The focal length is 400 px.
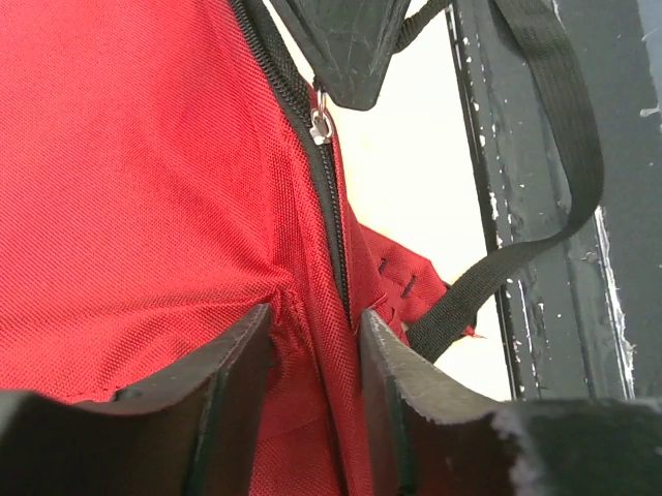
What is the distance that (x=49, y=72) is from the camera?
192 millimetres

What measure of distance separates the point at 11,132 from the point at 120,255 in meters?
0.083

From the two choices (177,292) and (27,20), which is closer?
(177,292)

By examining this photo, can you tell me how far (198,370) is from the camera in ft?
0.281

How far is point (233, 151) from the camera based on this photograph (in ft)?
0.615

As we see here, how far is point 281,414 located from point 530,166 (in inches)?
8.51

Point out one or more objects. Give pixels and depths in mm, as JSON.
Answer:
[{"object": "black strap", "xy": [581, 155], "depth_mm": 255}, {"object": "black zipper", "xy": [329, 217], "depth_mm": 141}]

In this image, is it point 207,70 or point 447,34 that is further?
point 447,34

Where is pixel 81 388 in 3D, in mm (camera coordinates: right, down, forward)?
(-93, 50, 145)

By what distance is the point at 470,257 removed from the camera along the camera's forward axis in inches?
10.29

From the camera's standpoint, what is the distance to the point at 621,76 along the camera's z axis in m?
0.257

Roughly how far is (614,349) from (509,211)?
0.343 ft

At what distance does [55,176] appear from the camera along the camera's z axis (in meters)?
0.178

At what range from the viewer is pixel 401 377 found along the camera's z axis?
3.36 inches

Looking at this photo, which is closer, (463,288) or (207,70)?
(207,70)

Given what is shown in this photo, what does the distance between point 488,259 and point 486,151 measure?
73 mm

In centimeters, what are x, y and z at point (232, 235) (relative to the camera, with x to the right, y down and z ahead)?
(-4.6, -0.7, 17.6)

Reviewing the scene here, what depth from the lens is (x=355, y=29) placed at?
10.3 cm
